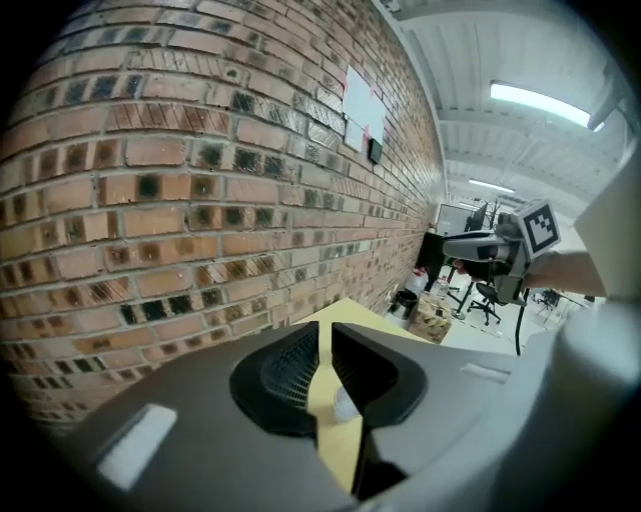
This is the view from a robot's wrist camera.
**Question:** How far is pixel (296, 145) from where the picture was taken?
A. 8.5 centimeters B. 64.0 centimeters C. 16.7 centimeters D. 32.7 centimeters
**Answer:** D.

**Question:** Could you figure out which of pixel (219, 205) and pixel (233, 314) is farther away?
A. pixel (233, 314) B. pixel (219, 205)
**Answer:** A.

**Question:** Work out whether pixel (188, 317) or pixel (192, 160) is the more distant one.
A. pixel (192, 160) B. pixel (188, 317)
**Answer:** B.

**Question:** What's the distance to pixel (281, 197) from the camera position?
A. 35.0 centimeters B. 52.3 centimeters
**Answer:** A.

